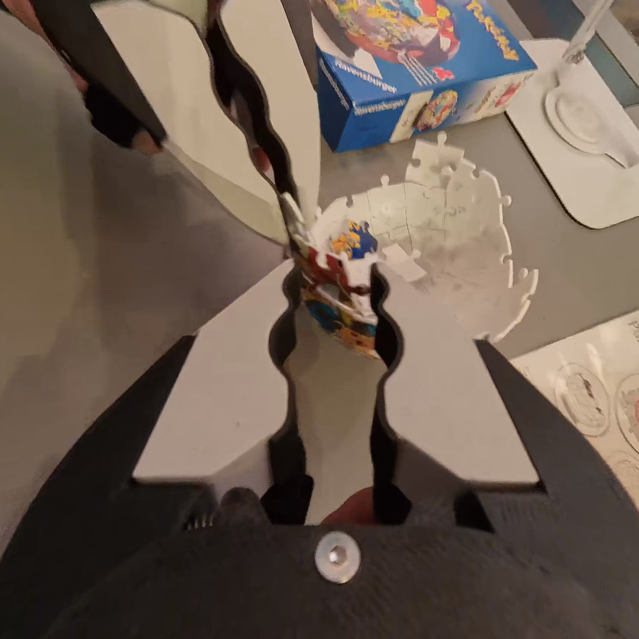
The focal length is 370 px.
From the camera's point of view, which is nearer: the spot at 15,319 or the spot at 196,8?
The spot at 196,8.

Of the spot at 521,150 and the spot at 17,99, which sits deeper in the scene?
The spot at 521,150.

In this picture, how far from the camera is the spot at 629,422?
0.268 m.

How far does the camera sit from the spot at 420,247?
0.232 m.

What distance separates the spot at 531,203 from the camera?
0.315 m.

